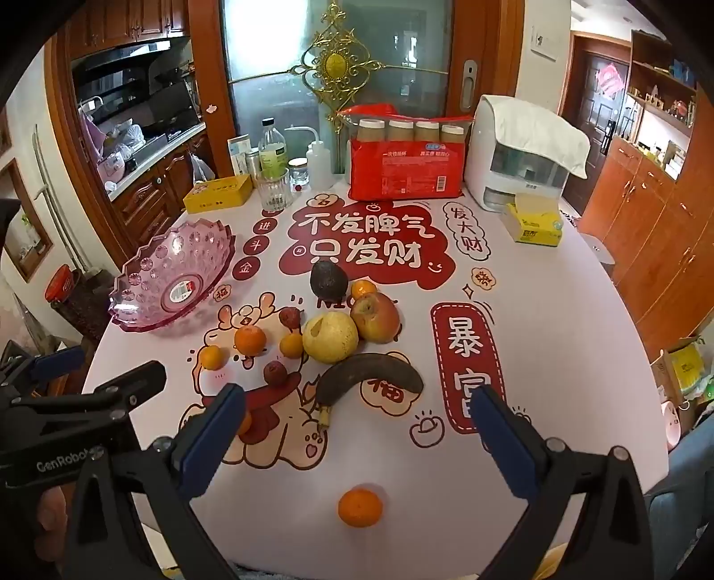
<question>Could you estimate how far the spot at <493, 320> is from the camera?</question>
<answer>About 40.4 cm.</answer>
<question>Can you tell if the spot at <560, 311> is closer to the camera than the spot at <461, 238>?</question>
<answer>Yes.</answer>
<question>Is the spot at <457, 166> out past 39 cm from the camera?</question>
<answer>Yes.</answer>
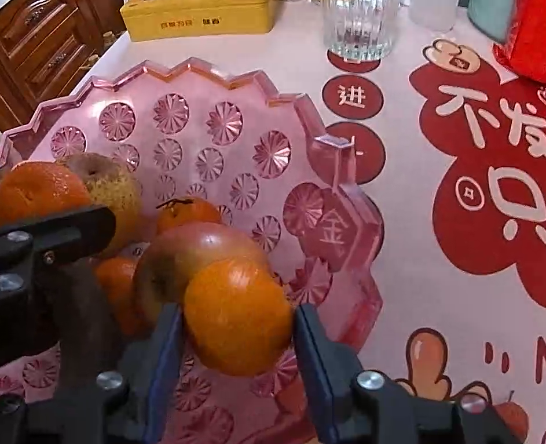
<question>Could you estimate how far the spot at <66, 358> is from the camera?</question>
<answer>About 13.3 cm.</answer>
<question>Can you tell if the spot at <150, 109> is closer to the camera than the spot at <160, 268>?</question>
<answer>No.</answer>
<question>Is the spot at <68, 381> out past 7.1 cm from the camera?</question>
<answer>Yes.</answer>
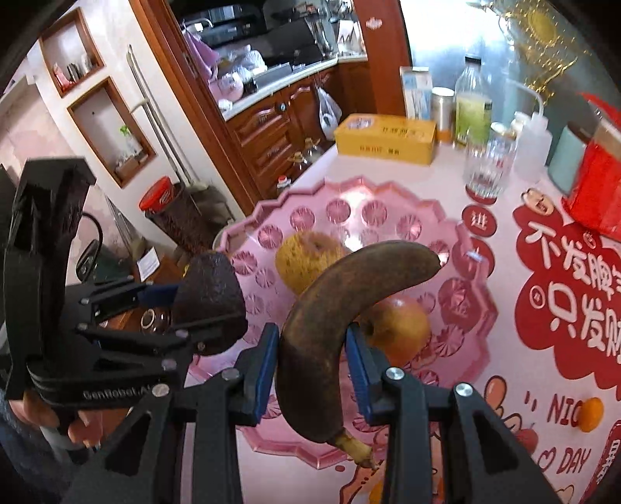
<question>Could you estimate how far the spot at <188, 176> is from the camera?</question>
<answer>About 111.6 cm.</answer>
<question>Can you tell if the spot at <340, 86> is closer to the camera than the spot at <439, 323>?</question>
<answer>No.</answer>
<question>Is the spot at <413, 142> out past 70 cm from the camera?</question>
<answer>No.</answer>
